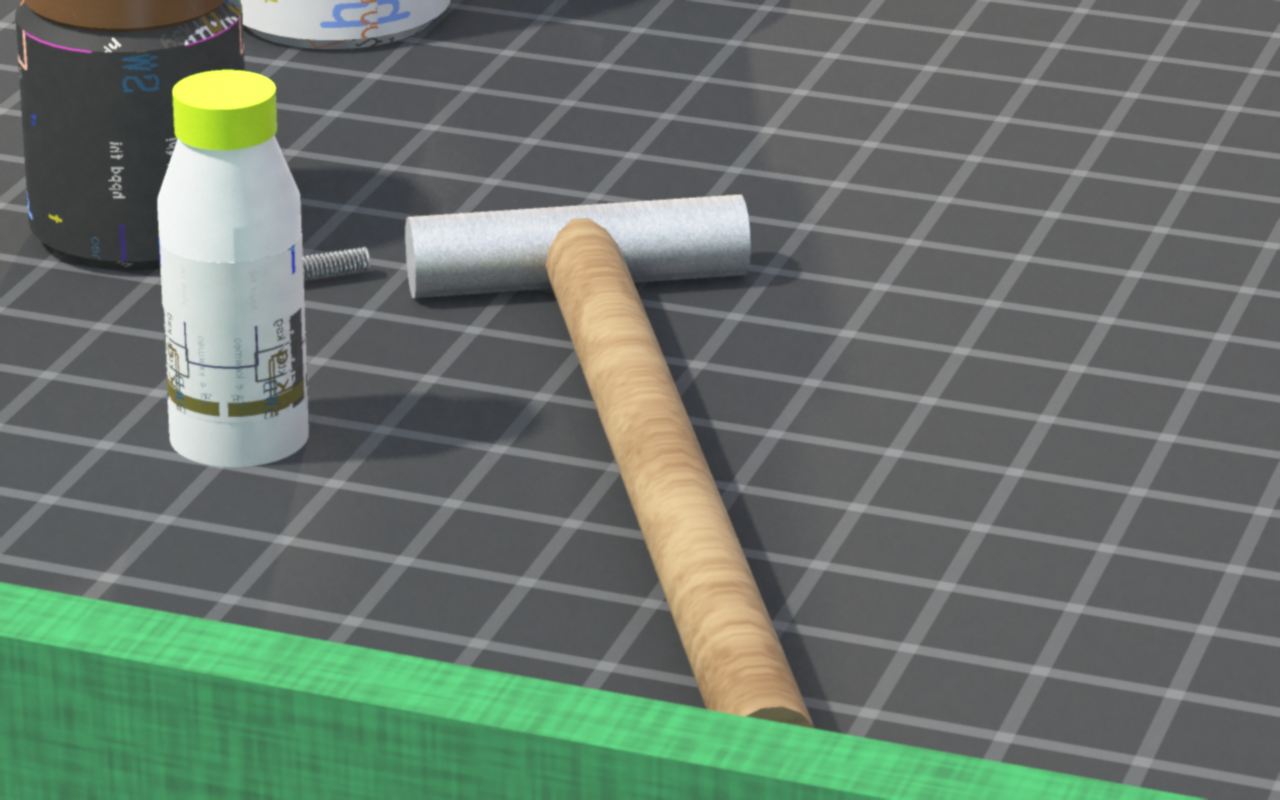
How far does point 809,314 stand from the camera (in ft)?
4.61

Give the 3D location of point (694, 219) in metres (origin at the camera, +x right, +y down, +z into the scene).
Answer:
(0.018, -0.059, 1.415)

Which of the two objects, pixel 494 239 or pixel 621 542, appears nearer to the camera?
pixel 621 542

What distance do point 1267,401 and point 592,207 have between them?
0.754 ft

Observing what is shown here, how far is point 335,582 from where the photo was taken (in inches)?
48.95

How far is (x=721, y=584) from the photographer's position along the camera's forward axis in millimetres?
1190

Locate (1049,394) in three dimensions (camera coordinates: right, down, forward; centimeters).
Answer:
(12.8, -0.2, 135.3)

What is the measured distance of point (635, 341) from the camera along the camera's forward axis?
4.357ft

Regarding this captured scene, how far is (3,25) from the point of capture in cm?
163.3

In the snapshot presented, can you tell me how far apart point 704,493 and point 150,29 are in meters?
0.28

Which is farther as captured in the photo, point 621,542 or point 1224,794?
point 621,542

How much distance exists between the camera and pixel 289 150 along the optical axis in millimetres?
1526

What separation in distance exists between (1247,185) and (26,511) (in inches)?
18.12

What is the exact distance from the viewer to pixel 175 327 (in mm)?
1296

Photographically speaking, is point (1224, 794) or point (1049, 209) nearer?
point (1224, 794)

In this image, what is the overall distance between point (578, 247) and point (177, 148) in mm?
163

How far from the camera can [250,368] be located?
1294 mm

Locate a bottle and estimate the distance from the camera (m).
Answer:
(232, 277), 1.280 m
